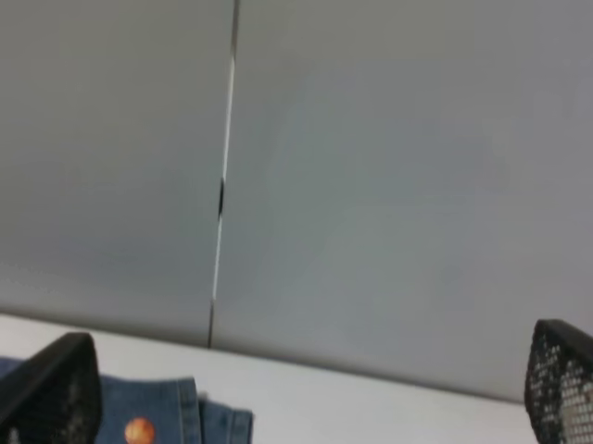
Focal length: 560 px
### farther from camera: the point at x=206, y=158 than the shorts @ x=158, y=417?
No.

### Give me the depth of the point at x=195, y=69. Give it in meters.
0.40 meters.

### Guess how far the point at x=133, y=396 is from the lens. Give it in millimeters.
571 millimeters.

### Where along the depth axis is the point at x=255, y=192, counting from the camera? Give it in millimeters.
480 millimeters.

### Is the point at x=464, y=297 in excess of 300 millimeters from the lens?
Yes.

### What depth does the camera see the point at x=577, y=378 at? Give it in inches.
4 inches.

